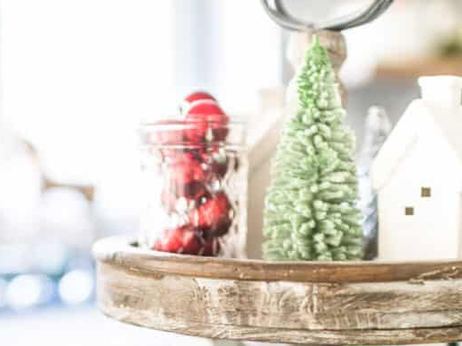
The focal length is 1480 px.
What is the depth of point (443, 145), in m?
0.853
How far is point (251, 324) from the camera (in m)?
0.782
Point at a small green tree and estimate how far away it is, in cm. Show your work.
Pixel: (315, 173)
Edge pixels: (311, 258), (317, 38)
Size in pixels = sqrt((317 - 311)**2 + (258 - 38)**2) = 220 px
Physical size ~ 12.5 cm
Depth = focal length * physical size / size in pixels = 1480 * 12.5 / 220 = 84.1 cm
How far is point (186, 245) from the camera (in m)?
0.842
